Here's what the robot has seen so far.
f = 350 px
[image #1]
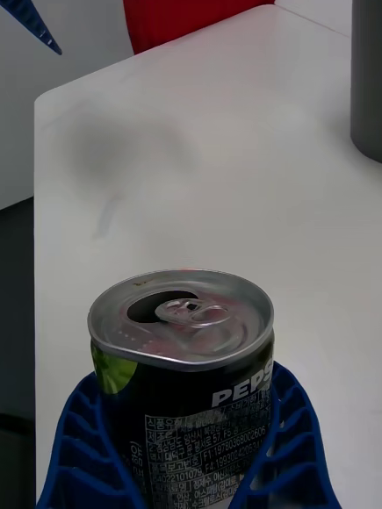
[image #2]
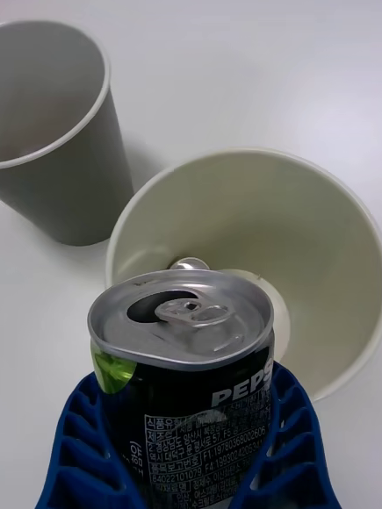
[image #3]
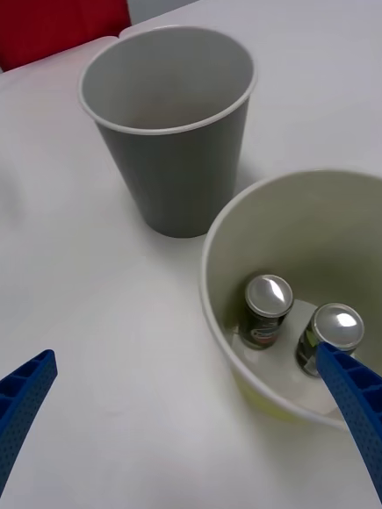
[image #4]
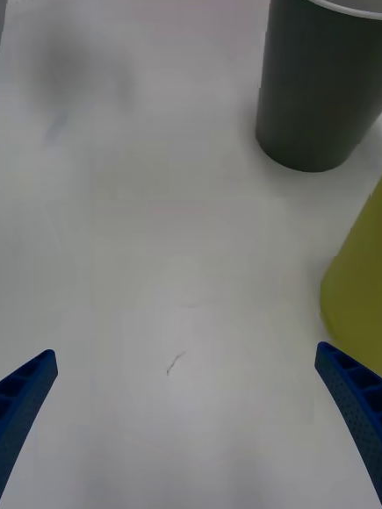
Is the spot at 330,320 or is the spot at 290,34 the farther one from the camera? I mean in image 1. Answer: I'd go with the spot at 290,34.
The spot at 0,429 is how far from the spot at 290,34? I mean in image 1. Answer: 80.1 cm
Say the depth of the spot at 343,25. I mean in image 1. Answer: About 62.5 cm.
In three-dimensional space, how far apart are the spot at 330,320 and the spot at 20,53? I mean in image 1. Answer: Roughly 157.7 cm.
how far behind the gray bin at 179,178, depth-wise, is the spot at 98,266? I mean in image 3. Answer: My estimate is 10.8 cm.
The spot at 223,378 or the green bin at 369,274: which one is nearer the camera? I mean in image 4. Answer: Should be the green bin at 369,274.
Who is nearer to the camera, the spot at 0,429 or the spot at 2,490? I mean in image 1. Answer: Going with the spot at 2,490.
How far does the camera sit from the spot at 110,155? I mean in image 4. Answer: Looks like 51.0 cm.
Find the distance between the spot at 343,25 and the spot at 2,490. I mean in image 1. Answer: 86.6 cm or so.
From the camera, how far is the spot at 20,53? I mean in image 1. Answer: Roughly 135.2 cm from the viewpoint.
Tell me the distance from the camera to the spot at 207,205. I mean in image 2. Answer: Maybe 34.8 cm.
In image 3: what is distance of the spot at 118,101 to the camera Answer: It's roughly 45.9 cm from the lens.
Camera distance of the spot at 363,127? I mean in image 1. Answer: 39.0 cm or so.
